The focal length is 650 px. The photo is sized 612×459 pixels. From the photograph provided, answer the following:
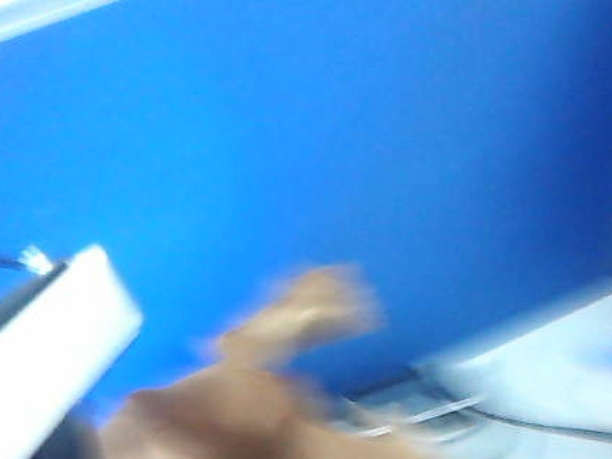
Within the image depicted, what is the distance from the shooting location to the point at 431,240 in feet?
1.832

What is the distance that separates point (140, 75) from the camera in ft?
1.301

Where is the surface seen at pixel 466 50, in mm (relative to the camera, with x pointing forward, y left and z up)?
(479, -115, 128)

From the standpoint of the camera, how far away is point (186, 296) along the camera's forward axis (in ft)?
1.598

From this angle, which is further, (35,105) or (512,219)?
(512,219)

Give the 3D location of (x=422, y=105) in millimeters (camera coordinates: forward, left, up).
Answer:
(486, -85, 91)

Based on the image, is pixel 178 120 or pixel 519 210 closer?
pixel 178 120

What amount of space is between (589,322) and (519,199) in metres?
0.169

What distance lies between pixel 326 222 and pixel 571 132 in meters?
0.227

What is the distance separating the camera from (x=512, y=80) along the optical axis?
50.9 cm

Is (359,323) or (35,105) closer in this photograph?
(35,105)

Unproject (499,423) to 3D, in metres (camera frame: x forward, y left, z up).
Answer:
(0.581, -0.173, -0.174)

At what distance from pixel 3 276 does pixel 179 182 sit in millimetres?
135

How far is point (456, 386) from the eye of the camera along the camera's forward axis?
0.622 metres

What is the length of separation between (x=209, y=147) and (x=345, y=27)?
0.118 metres

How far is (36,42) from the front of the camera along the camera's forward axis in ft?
1.212

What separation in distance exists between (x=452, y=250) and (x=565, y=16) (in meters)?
0.203

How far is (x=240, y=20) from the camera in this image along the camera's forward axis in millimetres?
404

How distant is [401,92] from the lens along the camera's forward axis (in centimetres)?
47.4

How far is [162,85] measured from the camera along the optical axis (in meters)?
0.404

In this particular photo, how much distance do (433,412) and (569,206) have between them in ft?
0.740
